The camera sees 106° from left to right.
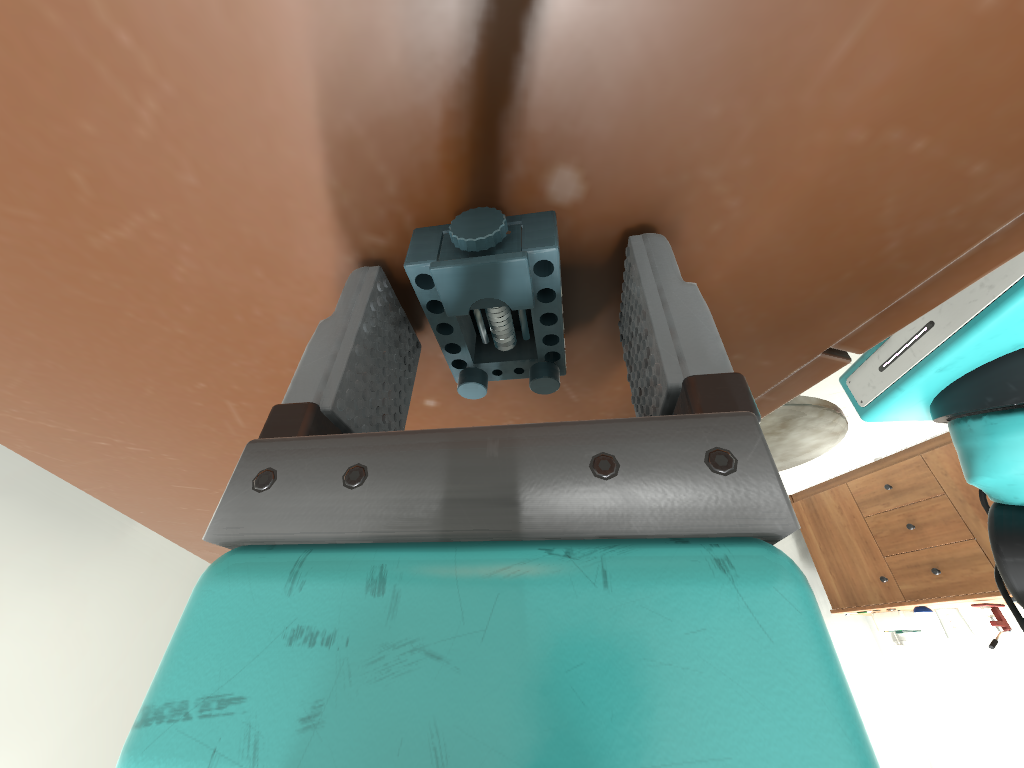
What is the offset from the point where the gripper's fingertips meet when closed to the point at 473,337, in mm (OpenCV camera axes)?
(-13, 11, 12)

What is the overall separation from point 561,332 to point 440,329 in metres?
0.039

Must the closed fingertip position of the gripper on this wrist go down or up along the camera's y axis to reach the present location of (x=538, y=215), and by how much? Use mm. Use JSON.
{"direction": "up", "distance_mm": 19}

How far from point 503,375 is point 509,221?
5.4 cm

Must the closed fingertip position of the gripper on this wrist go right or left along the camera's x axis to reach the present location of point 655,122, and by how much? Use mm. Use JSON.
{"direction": "right", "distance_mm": 35}

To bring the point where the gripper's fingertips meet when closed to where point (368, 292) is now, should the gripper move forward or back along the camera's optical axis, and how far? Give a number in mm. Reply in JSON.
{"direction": "back", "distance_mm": 18}

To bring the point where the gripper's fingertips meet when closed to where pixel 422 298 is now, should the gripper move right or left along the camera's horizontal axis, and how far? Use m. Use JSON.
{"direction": "left", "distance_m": 0.025}

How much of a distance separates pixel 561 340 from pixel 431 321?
0.042 metres

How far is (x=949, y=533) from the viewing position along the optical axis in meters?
2.087

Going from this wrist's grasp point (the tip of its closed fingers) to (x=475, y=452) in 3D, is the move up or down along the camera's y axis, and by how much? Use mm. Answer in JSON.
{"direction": "down", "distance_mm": 40}

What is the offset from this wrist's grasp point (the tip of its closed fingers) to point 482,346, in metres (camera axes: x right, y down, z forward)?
(-0.010, 0.014, 0.013)

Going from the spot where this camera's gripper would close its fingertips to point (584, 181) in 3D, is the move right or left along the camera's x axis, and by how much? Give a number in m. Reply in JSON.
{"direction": "right", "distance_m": 0.020}

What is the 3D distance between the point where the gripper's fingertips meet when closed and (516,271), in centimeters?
2.8

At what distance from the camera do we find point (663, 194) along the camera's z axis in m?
0.105

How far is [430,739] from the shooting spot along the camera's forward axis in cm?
4.6

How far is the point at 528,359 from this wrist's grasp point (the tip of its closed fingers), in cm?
2.2

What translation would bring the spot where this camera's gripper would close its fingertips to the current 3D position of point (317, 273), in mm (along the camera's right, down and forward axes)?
(-64, -9, 0)

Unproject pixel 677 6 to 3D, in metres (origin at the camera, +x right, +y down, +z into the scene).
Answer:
(0.032, -0.073, 0.075)

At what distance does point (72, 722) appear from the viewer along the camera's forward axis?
1.783 ft

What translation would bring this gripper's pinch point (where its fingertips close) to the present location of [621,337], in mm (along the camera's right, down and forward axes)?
(38, 12, 3)
